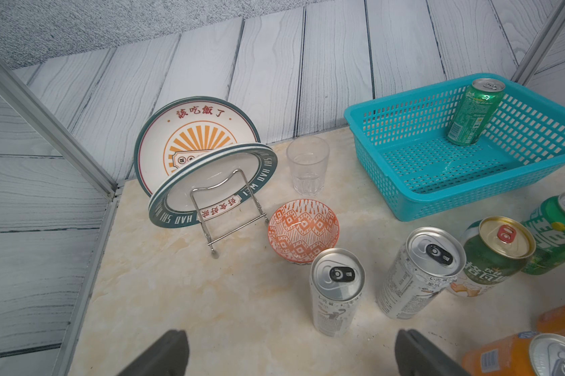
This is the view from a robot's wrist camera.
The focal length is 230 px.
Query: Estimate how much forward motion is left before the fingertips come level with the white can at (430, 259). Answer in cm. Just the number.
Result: 11.5
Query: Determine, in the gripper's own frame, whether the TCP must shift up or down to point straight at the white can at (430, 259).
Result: down
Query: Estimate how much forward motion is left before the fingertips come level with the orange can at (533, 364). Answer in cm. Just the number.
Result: 5.1
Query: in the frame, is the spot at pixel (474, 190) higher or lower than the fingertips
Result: Higher
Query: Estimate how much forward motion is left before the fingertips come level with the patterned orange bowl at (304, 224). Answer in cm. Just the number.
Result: 28.9
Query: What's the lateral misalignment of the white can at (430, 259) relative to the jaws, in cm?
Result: 14.3 right
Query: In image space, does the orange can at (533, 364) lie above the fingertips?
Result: No
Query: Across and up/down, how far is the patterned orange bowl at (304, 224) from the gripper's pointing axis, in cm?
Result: 3.7 right / 12.2 down
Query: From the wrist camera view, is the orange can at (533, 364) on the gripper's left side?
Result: No
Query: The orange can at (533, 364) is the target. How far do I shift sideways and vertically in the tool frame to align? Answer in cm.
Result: 21.0 right / 10.8 down
